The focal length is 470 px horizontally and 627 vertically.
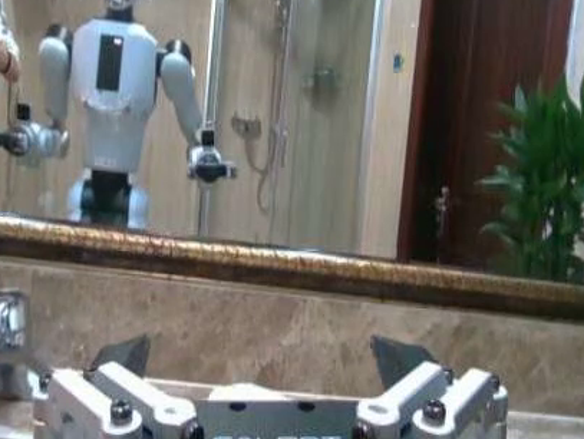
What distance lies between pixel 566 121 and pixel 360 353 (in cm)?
53.6

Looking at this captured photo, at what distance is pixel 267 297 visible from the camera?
0.715 m

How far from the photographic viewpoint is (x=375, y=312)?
2.448 ft

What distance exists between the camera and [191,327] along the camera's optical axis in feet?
2.287

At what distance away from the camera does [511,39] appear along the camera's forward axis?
152.1 centimetres

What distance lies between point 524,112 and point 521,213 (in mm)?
152

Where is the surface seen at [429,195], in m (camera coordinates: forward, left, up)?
(1.895, -0.534, 0.075)

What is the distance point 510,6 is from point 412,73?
1.620 feet

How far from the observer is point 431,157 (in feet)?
6.211

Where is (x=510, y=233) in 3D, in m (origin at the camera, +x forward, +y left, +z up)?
(1.008, -0.443, -0.019)

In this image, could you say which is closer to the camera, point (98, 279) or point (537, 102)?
point (98, 279)

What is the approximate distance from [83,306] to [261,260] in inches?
10.76

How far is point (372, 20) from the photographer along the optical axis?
244.5cm

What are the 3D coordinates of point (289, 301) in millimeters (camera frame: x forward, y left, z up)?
(721, 7, -94)

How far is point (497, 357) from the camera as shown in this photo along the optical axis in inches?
30.92

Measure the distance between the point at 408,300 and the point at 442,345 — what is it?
3.01 inches

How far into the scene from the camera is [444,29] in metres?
1.851

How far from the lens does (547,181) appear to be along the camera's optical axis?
94.9 centimetres

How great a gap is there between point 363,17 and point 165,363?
2161 mm
